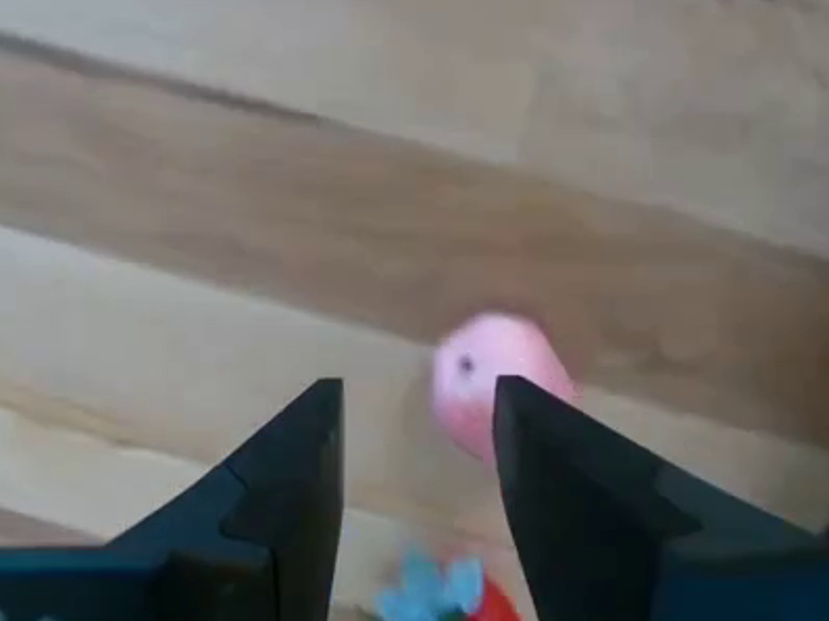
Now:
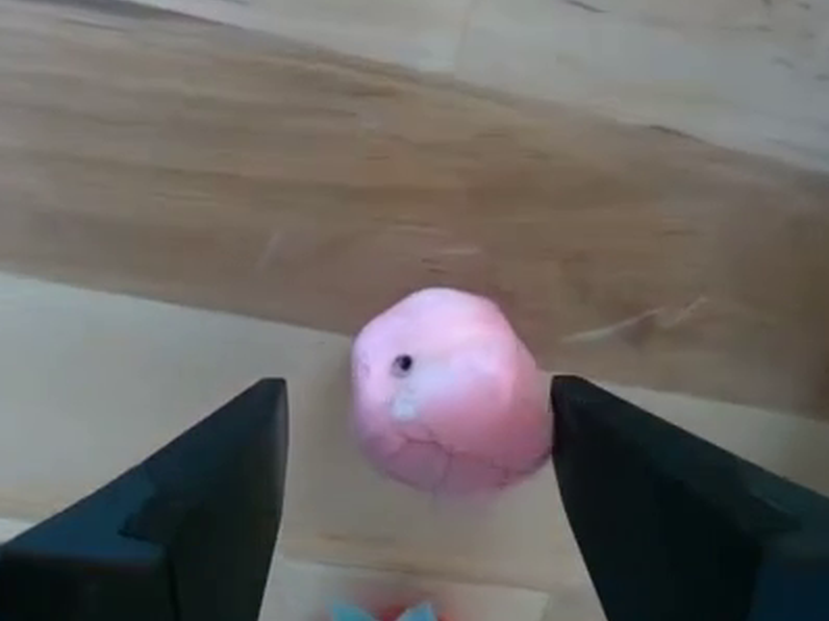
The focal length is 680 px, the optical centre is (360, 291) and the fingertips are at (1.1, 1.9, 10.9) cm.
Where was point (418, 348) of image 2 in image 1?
[477, 357]
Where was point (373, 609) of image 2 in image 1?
[433, 555]
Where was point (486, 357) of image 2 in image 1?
[523, 362]
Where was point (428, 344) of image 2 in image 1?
[485, 354]
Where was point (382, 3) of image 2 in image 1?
[464, 115]
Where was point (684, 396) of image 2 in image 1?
[688, 416]
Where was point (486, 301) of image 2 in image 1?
[531, 324]
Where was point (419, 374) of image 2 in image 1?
[478, 376]
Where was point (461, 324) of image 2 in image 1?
[511, 340]
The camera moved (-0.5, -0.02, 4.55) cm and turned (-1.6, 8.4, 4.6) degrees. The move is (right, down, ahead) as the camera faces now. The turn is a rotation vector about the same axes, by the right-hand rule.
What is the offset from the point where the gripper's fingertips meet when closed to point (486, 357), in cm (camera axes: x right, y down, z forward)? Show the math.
Match in image 1: (523, 362)
Lens distortion: small
Without the rotation = (523, 362) rotated by (1.6, -8.4, -4.6) degrees = (425, 332)
Disparity in x = 425 - 486 = -61 px
Pixels from centre = 425 - 360 = 65 px
Depth = (focal length * move right - pixels from centre * move ahead) / disparity = (680 * (-0.5) - 65 * 4.55) / (-61) = (-340 - 295.75) / (-61) = -635.75 / (-61) = 10.4 cm
Right of the camera = (x - centre x) * depth / focal length = (486 - 360) * 10.4 / 680 = 1.9 cm
Down from the camera = (y - centre y) * depth / focal length = (357 - 291) * 10.4 / 680 = 1.0 cm
From the fingertips = (right, down, depth) - fingertips = (1.9, 1.0, 10.4) - (1.1, 1.9, 10.9) = (0.8, -0.9, -0.5) cm
If I closed now, would that point be between the fingertips? yes
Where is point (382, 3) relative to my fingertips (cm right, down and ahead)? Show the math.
Match in image 1: (464, 115)
Lens distortion: small
Without the rotation = (464, 115) rotated by (1.6, -8.4, -4.6) degrees = (349, 93)
Disparity in y = 93 - 3 = 90 px
Pixels from centre = 93 - 291 = -198 px
Depth = (focal length * move down - pixels from centre * move ahead) / disparity = (680 * (-0.02) - (-198) * 4.55) / 90 = (-13.6 - (-900.9)) / 90 = 887.3 / 90 = 9.9 cm
Right of the camera = (x - centre x) * depth / focal length = (382 - 360) * 9.9 / 680 = 0.3 cm
Down from the camera = (y - centre y) * depth / focal length = (3 - 291) * 9.9 / 680 = -4.2 cm
From the fingertips = (right, down, depth) - fingertips = (0.3, -4.2, 9.9) - (1.1, 1.9, 10.9) = (-0.8, -6.1, -1.0) cm
If I closed now, would that point be between the fingertips? no
